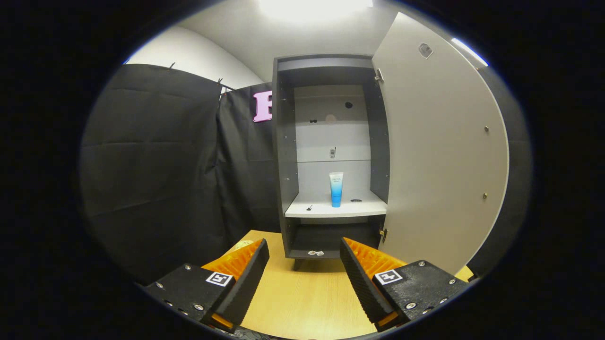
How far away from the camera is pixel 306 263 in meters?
0.59

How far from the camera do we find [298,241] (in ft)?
1.93

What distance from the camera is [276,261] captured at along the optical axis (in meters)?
0.60

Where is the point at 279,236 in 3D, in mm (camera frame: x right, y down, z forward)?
(-163, 414, 856)

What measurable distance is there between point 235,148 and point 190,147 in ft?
1.09

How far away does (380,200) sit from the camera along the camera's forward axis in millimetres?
524

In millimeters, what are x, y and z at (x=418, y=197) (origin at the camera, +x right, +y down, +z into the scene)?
(243, 53, 273)

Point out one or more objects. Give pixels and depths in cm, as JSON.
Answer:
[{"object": "blue tube", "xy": [336, 189], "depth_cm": 50.0}]

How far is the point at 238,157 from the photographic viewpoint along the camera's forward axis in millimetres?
1000

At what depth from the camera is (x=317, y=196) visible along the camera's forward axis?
63.4 cm

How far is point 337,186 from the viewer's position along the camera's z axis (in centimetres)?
49.9

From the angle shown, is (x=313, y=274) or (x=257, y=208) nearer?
(x=313, y=274)

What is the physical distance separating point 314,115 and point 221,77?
1.18 metres

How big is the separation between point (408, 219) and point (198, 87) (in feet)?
4.81

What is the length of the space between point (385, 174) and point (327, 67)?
0.50m

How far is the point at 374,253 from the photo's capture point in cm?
10.7

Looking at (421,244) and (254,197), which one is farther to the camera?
(254,197)

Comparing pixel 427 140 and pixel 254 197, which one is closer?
pixel 427 140
